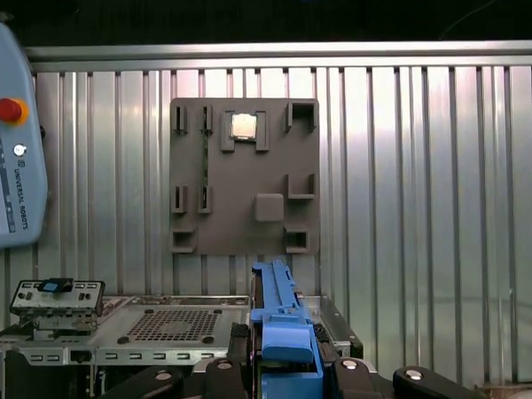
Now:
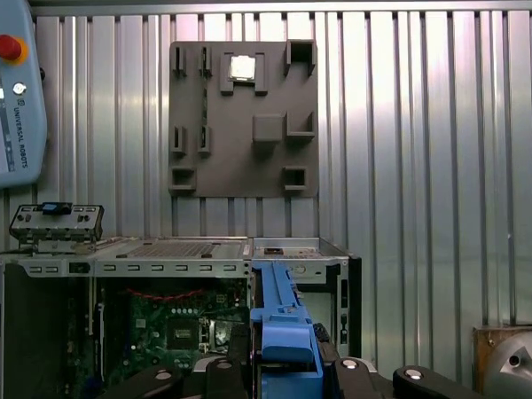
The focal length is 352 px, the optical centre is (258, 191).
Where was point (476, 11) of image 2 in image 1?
[478, 66]
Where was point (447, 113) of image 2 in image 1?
[449, 167]
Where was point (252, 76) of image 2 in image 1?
[253, 135]
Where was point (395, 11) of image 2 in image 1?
[396, 67]
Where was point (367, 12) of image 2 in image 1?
[369, 68]
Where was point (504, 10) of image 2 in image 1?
[505, 65]
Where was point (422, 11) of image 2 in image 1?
[424, 67]
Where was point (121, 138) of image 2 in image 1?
[122, 195]
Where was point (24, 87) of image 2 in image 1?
[24, 148]
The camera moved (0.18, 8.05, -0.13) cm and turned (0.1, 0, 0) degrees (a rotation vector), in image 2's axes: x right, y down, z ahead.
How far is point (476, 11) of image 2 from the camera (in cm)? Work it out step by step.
Same point in image 1: (478, 66)
Lens distortion: small
Corrected for the turn = (478, 66) rotated by (-0.1, 0, 0) degrees = (478, 67)
Disparity in y = 67 − 11 = 56 px
Pixels from centre = 67 − 191 = -124 px
Depth = (focal length × move down − pixels from centre × move ahead) ÷ disparity = (352 × 8.05 − (-124) × (-0.13)) ÷ 56 = (2833.6 − 16.12) ÷ 56 = 2817.48 ÷ 56 = 50.3 cm
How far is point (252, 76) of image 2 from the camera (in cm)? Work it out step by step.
Same point in image 1: (253, 135)
Lens distortion: small
Corrected for the turn = (253, 135) rotated by (-0.1, 0, 0) degrees = (253, 136)
Disparity in y = 136 − 76 = 60 px
Pixels from centre = 136 − 191 = -55 px
Depth = (focal length × move down − pixels from centre × move ahead) ÷ disparity = (352 × 8.05 − (-55) × (-0.13)) ÷ 60 = (2833.6 − 7.15) ÷ 60 = 2826.45 ÷ 60 = 47.1 cm
